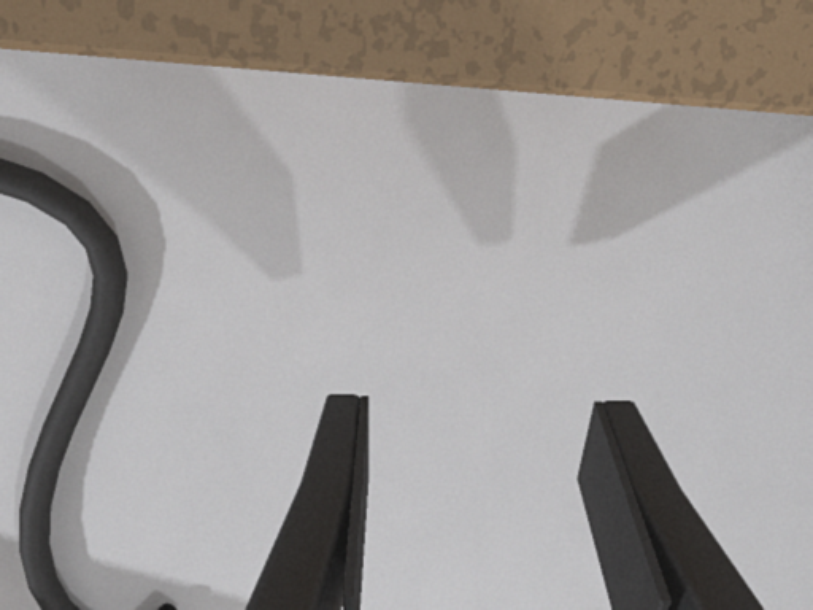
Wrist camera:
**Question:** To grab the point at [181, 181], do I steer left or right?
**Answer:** left

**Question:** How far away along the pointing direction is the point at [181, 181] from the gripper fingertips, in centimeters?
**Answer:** about 3.4 centimeters

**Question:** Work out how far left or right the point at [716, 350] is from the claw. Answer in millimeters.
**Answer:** right 65 millimeters

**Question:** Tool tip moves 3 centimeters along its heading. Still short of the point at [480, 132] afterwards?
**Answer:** yes

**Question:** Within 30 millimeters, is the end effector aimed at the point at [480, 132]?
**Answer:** no

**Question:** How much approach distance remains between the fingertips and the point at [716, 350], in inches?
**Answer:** about 1.9 inches

